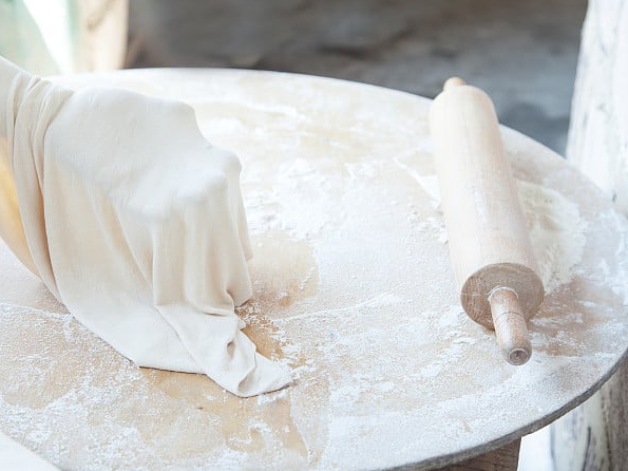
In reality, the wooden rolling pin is 5.8 cm wide.
